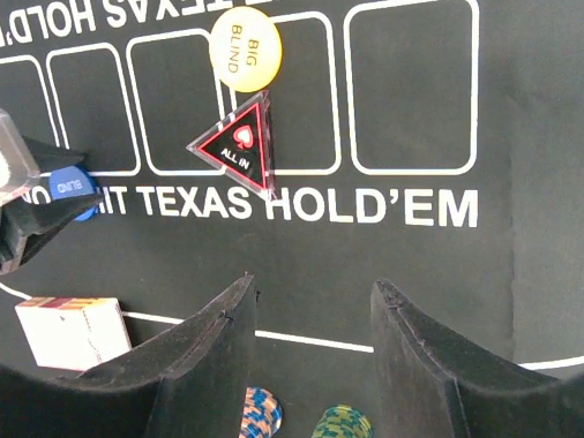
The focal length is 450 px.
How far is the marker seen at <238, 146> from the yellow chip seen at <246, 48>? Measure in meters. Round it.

0.06 meters.

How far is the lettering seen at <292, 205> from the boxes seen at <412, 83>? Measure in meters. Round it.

0.11 meters.

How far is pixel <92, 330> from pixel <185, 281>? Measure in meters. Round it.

0.10 meters.

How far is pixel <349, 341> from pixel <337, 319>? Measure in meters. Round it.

0.02 meters.

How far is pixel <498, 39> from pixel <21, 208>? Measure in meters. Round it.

0.28 meters.

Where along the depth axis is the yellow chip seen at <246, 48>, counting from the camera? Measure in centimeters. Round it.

28 centimeters.

